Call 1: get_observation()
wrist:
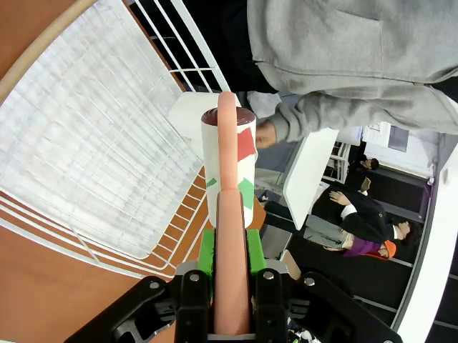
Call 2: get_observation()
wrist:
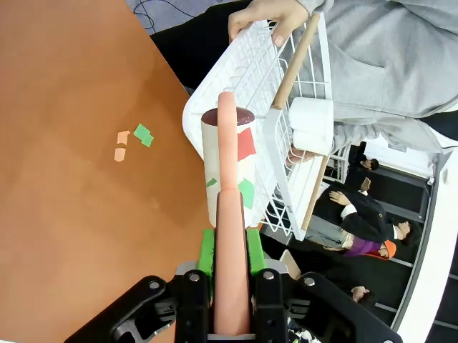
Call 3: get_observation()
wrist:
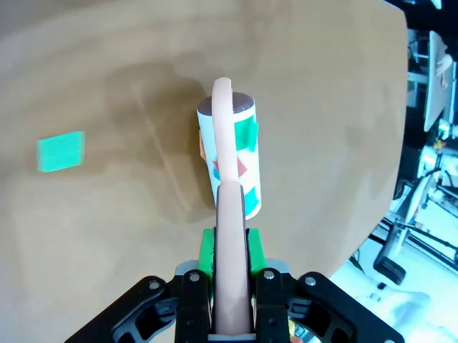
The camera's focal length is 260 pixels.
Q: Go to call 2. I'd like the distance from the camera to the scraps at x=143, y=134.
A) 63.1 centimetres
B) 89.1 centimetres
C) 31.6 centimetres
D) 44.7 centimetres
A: D
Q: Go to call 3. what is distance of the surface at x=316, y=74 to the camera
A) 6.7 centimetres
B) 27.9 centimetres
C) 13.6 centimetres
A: B
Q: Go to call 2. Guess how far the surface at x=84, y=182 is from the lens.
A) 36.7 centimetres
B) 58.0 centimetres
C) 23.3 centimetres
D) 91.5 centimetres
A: A
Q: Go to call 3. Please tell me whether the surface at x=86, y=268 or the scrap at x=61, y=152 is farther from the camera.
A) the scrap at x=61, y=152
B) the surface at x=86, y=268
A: B
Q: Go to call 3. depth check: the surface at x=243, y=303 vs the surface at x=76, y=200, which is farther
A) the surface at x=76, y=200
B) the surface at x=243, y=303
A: A
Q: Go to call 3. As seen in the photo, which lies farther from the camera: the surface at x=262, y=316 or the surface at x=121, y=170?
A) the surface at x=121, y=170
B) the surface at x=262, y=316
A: A
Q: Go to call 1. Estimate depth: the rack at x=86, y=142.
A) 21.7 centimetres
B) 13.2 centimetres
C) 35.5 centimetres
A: C
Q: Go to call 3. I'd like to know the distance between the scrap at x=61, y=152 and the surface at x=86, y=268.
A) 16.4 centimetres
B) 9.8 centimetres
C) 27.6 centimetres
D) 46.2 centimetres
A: B
